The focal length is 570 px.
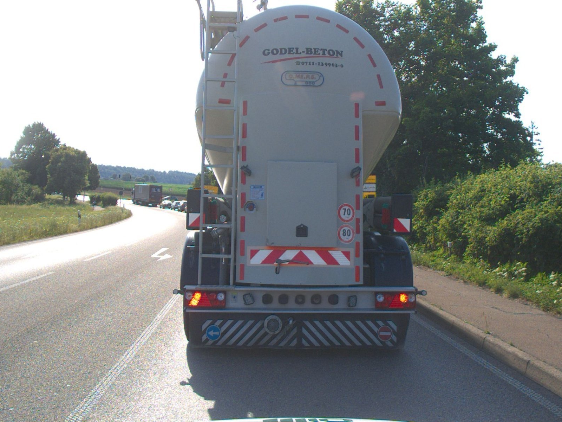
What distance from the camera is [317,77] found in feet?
20.1

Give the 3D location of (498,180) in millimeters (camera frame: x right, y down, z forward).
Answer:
(5380, -710, 14056)

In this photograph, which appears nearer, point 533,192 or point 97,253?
point 533,192

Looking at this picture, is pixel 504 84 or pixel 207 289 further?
pixel 504 84

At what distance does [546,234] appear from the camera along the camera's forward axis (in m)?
10.4

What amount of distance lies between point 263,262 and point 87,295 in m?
5.06

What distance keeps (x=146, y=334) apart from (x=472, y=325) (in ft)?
13.1

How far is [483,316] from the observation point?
7705mm

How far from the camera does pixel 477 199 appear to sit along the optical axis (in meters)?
14.4

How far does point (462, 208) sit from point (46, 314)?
11331 millimetres

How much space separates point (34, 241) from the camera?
75.9ft

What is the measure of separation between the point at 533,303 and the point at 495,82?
2100 cm

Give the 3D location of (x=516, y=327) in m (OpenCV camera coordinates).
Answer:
(2.89, 1.37, 6.99)

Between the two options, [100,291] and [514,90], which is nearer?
[100,291]

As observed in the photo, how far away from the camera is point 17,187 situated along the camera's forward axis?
71.6 m

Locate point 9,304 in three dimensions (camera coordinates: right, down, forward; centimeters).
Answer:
(-414, 135, 863)

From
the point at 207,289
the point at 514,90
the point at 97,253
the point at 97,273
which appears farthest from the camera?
the point at 514,90

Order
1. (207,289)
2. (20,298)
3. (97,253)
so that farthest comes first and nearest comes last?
(97,253), (20,298), (207,289)

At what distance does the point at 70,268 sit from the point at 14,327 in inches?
259

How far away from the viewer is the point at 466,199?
579 inches

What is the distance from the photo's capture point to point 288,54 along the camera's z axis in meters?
6.20

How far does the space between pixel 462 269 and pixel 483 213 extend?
5.08ft

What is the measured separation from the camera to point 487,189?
14471 millimetres
